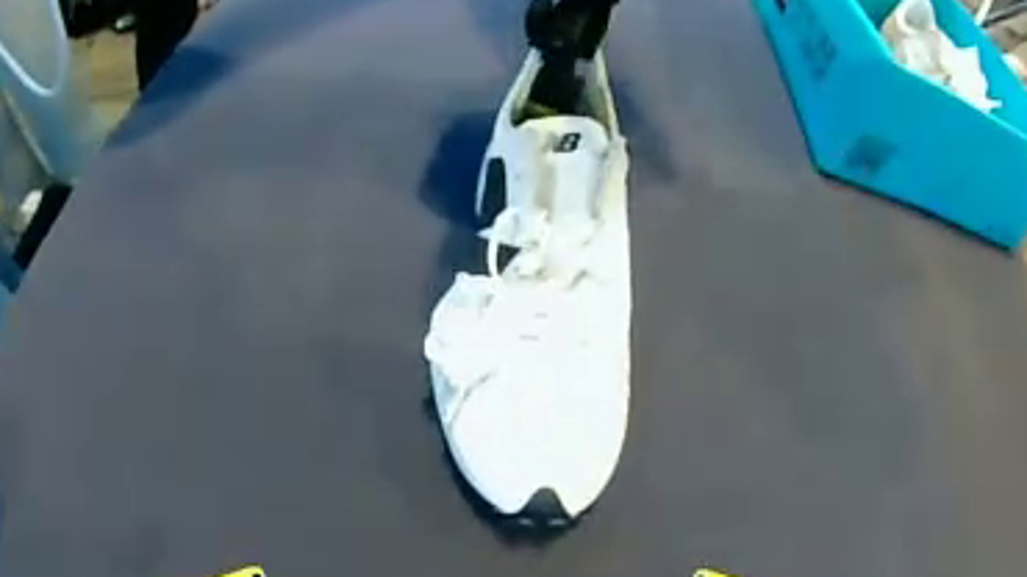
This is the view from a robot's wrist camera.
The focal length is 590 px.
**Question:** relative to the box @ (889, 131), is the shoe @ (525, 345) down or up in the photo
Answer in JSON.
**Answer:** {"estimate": "down"}

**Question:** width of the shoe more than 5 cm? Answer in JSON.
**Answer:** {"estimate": true}

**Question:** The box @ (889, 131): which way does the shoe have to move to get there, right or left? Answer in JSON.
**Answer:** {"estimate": "right"}

